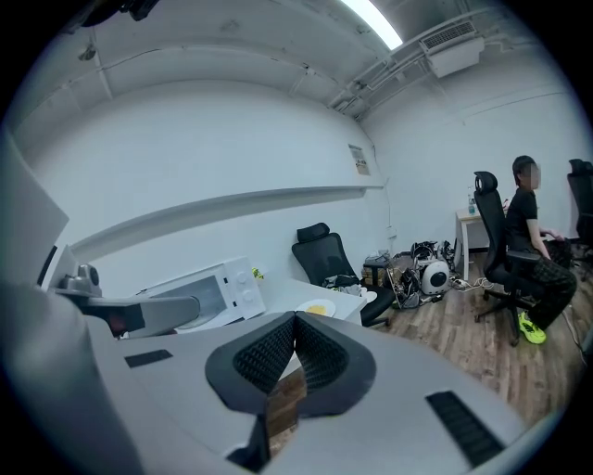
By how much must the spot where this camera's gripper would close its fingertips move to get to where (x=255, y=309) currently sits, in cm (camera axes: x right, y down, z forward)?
(-16.0, 22.3, 40.8)

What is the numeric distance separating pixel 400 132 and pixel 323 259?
106.08 inches

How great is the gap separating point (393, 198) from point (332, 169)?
1539 mm

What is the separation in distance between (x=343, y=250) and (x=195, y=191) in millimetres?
1390

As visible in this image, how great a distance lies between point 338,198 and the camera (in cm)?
184.4

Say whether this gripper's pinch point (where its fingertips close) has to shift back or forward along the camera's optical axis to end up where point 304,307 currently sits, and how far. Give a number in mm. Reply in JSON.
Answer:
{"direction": "forward", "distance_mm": 399}

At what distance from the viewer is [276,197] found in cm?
138.2

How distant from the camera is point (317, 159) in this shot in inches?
60.25

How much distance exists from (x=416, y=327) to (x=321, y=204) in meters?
1.606

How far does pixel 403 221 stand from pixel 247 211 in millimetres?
2652

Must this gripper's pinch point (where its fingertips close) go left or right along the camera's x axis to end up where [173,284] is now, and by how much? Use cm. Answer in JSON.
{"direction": "left", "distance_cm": 43.6}

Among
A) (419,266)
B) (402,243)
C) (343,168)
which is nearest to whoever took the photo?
(419,266)

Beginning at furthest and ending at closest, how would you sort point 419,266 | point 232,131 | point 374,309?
point 419,266, point 232,131, point 374,309

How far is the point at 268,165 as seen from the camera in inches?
47.45

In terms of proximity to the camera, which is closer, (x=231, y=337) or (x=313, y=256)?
(x=231, y=337)

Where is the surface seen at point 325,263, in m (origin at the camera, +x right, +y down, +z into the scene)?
(0.266, 0.214, 1.286)

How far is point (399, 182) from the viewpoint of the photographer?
6.983 ft

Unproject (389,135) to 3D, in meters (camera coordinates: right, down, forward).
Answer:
(1.726, -1.947, 1.979)

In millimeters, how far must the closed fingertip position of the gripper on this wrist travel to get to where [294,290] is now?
644

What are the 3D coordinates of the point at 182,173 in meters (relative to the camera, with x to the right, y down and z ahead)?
(-0.871, -0.501, 0.828)

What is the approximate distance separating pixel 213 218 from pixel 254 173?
1.722 ft

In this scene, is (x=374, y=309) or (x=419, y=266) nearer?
(x=374, y=309)

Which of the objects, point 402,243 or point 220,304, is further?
point 402,243

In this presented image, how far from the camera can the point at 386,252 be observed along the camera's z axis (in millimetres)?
1989

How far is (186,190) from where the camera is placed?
84.8cm

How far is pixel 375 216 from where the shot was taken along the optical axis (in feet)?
7.310

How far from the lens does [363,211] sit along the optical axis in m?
2.120
